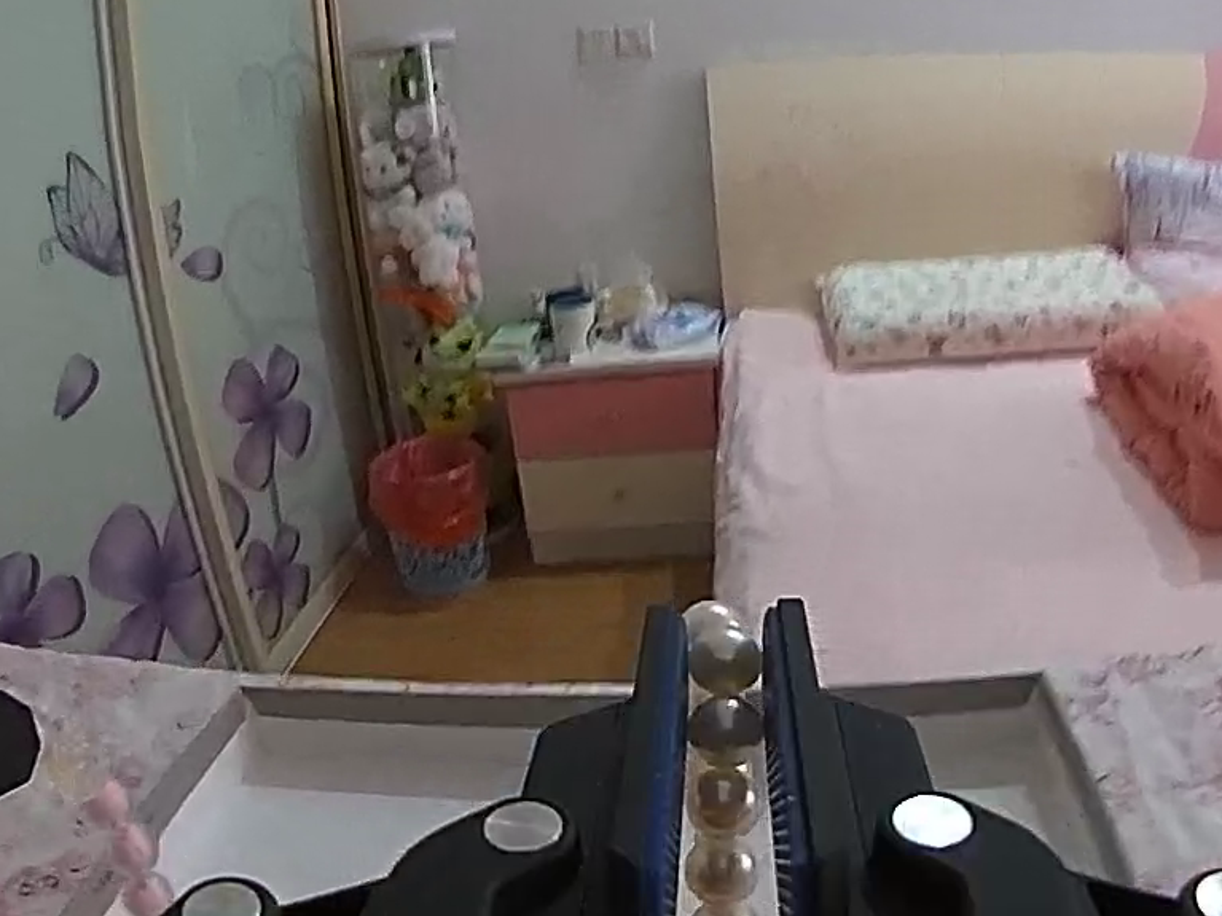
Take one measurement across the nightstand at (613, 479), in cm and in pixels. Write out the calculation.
Physical span ≈ 47.1 cm
Edge pixels: (607, 347), (618, 558)
Span in pixels = sqrt((618 - 607)^2 + (558 - 347)^2) = 211 px
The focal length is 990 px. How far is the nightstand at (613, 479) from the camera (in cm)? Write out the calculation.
Depth = focal length * physical span / span in pixels = 990 * 47.1 / 211 = 221.0 cm
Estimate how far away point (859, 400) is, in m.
1.680
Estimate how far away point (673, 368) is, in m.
2.012
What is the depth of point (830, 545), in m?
1.212
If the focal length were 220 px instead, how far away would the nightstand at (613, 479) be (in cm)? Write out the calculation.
Depth = focal length * physical span / span in pixels = 220 * 47.1 / 211 = 49.1 cm
